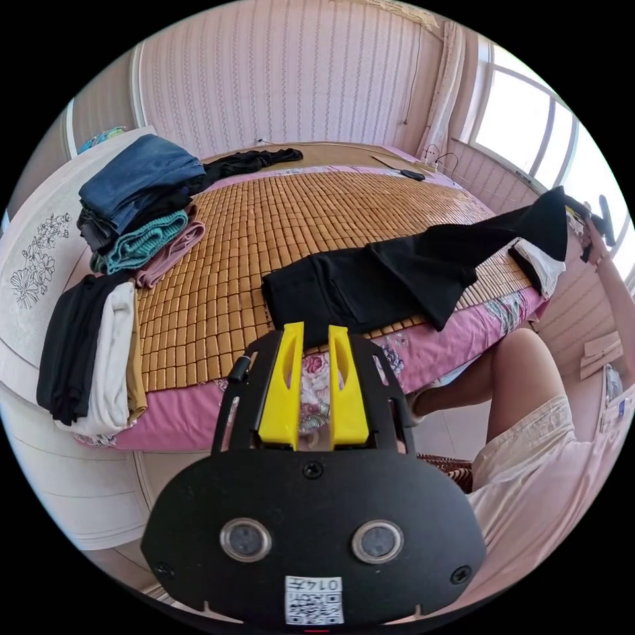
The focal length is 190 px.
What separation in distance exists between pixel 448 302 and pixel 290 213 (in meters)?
0.51

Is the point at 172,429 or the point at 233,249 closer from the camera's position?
the point at 172,429

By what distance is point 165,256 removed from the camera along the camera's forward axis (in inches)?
15.75

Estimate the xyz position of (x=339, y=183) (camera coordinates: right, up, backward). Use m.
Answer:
(0.088, 0.608, -0.671)

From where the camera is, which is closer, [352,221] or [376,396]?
[376,396]

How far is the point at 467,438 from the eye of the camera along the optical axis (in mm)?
680

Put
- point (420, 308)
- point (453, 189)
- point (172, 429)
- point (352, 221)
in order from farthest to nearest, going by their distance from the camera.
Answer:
point (453, 189) → point (352, 221) → point (420, 308) → point (172, 429)

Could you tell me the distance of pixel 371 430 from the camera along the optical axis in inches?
2.46

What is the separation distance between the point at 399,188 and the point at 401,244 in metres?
0.56

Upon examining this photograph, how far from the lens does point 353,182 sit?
0.69m

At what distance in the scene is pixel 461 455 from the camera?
64.1 cm

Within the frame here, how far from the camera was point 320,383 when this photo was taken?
0.29 meters

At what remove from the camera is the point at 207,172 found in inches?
25.60

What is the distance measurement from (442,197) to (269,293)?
107.3 cm

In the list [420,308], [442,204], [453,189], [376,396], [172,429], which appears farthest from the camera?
[453,189]

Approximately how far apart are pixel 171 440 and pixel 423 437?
936mm

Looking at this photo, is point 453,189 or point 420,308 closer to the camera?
point 420,308

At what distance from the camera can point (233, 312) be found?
34.0 cm

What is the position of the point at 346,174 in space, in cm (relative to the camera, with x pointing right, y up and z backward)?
(13.2, 73.3, -74.0)

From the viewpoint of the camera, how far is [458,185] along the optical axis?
960 mm

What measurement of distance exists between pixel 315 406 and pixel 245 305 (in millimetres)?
229

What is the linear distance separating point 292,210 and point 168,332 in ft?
1.61

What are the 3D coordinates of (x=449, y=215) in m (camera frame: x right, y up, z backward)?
(0.584, 0.484, -0.630)
